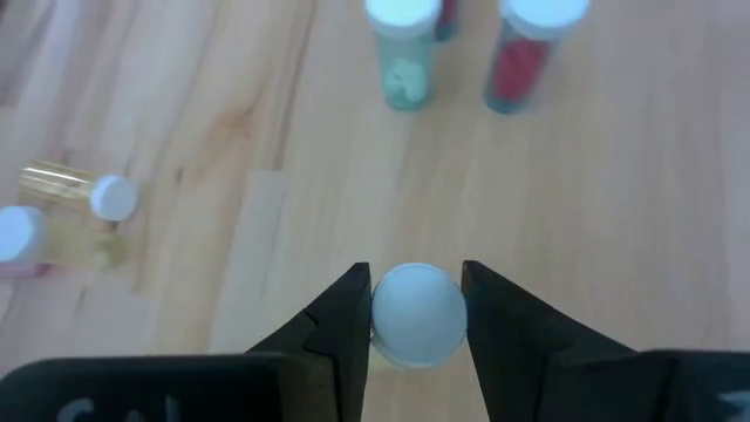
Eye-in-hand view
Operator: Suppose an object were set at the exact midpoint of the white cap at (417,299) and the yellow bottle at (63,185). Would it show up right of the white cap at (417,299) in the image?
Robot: no
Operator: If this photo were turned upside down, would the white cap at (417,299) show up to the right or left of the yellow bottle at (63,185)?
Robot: left
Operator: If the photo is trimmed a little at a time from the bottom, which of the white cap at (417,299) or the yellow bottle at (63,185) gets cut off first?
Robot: the white cap
